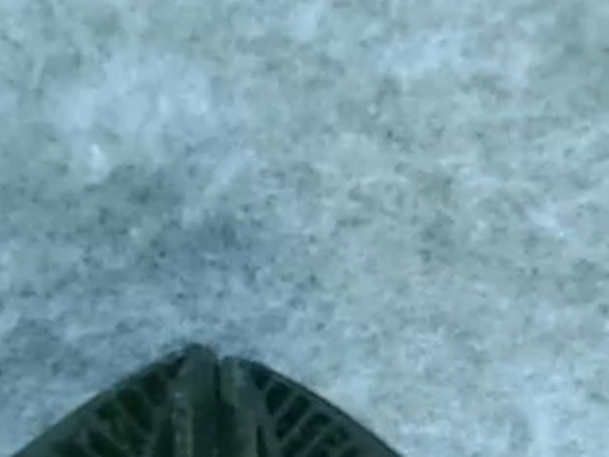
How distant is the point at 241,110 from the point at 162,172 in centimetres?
1.3

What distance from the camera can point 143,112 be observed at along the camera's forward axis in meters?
0.111

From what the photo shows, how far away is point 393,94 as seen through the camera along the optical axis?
0.113m

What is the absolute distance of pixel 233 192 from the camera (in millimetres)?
113

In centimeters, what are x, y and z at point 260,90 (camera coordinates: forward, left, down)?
(11.2, 0.6, -1.8)

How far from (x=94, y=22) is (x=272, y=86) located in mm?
24

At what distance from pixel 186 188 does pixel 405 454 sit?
1.82 inches

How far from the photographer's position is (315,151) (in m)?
0.113

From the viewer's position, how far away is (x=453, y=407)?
120 mm

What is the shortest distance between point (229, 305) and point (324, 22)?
0.127 ft

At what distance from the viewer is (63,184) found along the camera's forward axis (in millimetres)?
112

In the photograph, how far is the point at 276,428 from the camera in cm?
10.4

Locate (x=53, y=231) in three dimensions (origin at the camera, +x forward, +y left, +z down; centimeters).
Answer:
(11.3, 3.2, 0.0)

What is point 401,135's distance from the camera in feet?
0.372

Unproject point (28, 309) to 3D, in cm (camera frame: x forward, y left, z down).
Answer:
(11.4, 3.6, 1.1)

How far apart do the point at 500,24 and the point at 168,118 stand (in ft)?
0.144

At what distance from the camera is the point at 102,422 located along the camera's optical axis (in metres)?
0.101
